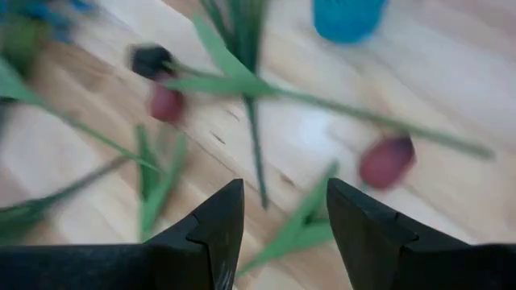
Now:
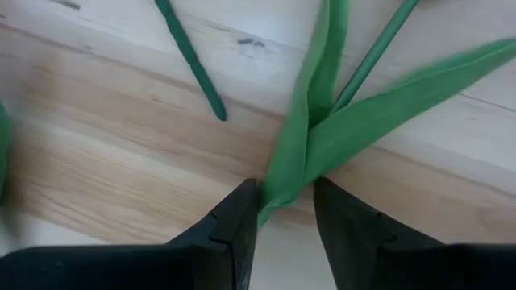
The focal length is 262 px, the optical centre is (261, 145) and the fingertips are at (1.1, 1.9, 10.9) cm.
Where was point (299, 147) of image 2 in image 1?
[292, 235]
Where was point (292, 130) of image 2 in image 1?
[289, 224]
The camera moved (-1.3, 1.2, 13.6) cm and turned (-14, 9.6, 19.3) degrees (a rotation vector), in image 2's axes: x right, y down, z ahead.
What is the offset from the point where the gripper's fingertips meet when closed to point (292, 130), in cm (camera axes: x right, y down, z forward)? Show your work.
Match in image 1: (289, 224)
Lens distortion: small
Without the rotation = (289, 224) rotated by (14, -9.6, -19.3) degrees = (258, 153)
Parallax in x = 258 - 292 = -34 px
Pixels from centre = 258 - 261 = -3 px
Depth = (focal length * move right - pixels from centre * move ahead) / parallax = (262 * (-1.3) - (-3) * 13.6) / (-34) = (-340.6 - (-40.8)) / (-34) = -299.8 / (-34) = 8.8 cm
Right of the camera = (x - centre x) * depth / focal length = (292 - 261) * 8.8 / 262 = 1.0 cm
Down from the camera = (y - centre y) * depth / focal length = (130 - 145) * 8.8 / 262 = -0.5 cm
Offset = (right, down, depth) - fingertips = (1.0, -0.5, 8.8) - (1.1, 1.9, 10.9) = (-0.1, -2.4, -2.1) cm
Would closing now pinch that exact spot? no
